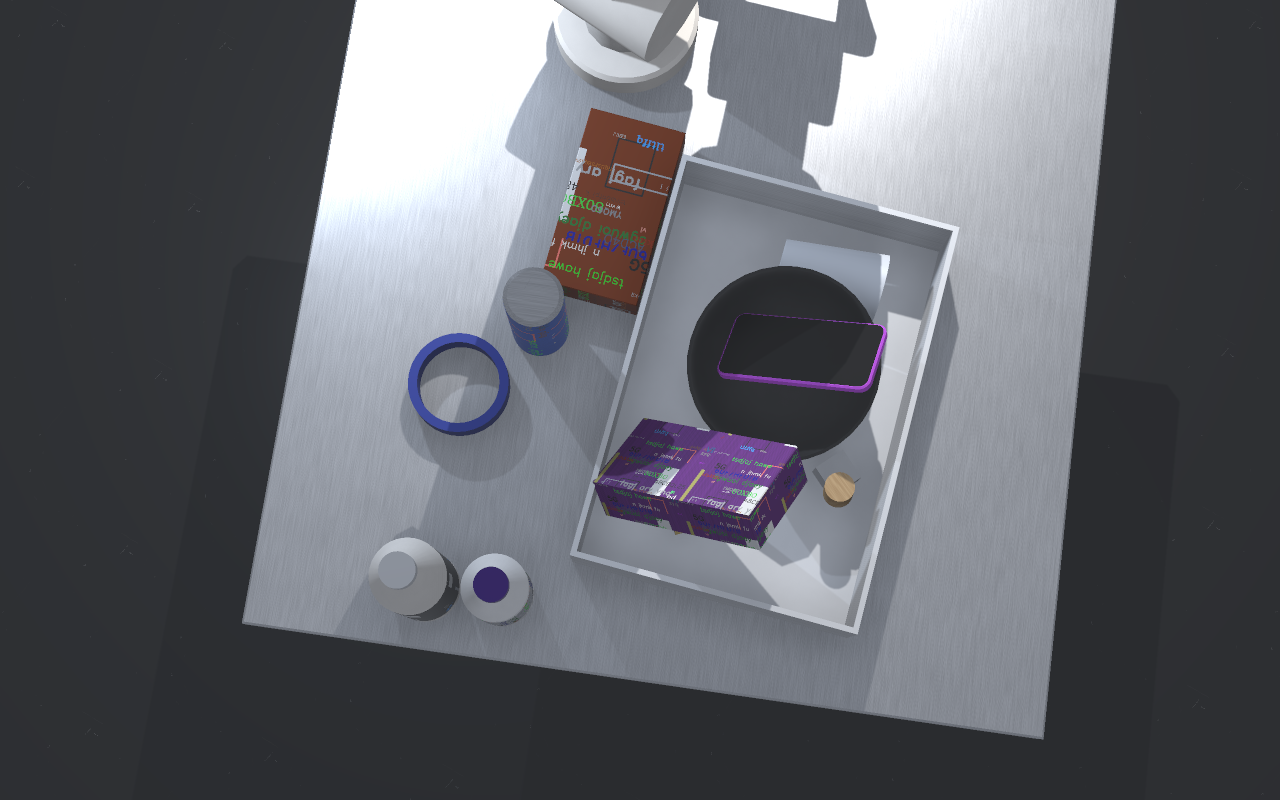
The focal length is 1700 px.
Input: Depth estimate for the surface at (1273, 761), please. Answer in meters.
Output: about 2.3 meters
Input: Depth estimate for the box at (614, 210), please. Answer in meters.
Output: about 1.6 meters
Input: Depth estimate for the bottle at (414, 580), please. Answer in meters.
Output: about 1.4 meters
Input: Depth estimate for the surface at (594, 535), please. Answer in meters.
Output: about 1.6 meters
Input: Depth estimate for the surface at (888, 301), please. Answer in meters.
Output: about 1.6 meters
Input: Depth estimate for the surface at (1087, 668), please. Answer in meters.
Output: about 2.3 meters
